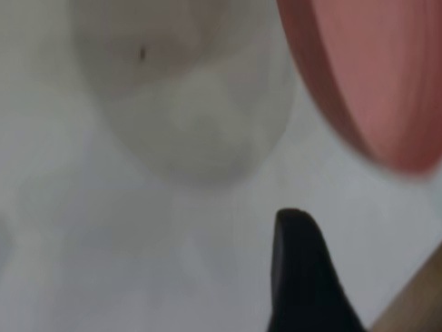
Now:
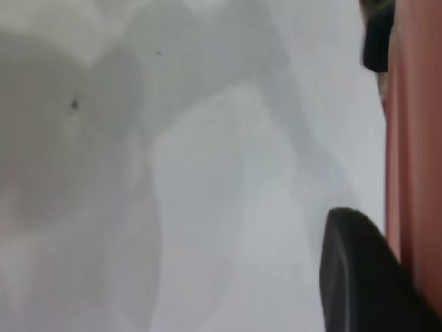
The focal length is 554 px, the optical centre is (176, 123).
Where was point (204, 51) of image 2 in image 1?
[243, 51]
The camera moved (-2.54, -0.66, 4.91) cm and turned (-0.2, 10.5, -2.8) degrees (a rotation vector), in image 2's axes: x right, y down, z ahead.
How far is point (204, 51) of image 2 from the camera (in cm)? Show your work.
Match in image 1: (243, 51)
Lens distortion: small
Without the rotation = (243, 51) rotated by (0.2, -10.5, 2.8) degrees = (145, 50)
Parallax in x = 145 − 204 = -59 px
Pixels from centre = 145 − 176 = -31 px
Depth = (focal length × move right − pixels from centre × move ahead) ÷ parallax = (554 × (-2.54) − (-31) × 4.91) ÷ (-59) = (-1407.16 − (-152.21)) ÷ (-59) = -1254.95 ÷ (-59) = 21.3 cm
